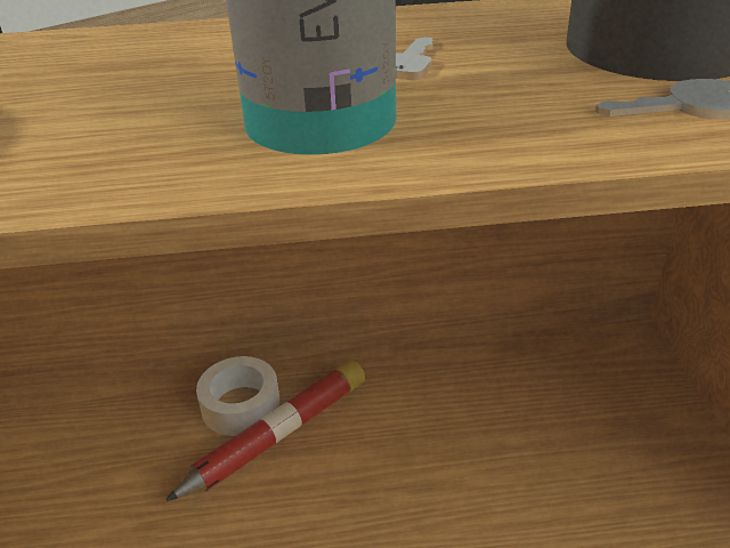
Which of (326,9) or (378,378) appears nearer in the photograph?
(326,9)

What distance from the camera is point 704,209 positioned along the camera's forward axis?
420mm

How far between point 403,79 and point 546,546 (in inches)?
9.42

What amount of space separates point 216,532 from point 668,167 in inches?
11.19

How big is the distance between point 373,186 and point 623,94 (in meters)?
0.111

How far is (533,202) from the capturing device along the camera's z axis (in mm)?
219

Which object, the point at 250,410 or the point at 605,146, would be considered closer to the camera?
the point at 605,146

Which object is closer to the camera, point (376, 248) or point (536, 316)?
point (376, 248)

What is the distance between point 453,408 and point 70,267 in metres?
0.242

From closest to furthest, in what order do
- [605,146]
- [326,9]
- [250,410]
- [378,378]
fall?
[326,9] → [605,146] → [250,410] → [378,378]

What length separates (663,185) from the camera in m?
0.221

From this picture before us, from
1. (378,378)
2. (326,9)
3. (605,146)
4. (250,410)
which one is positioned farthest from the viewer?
(378,378)

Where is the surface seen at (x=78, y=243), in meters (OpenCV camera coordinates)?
(-0.083, -0.009, 0.210)

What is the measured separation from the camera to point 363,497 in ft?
1.287

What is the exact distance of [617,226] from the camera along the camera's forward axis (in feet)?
1.486

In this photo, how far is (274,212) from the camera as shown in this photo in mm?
211

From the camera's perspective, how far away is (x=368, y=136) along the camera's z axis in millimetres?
240

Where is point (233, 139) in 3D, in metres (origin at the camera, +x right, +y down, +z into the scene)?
(-0.045, -0.046, 0.248)

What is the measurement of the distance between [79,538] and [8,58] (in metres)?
0.239

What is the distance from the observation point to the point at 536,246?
0.455 meters

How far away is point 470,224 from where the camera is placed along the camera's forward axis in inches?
8.70

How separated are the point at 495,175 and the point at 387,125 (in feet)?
0.147

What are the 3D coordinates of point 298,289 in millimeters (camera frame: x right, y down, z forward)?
(-42, 10, 454)
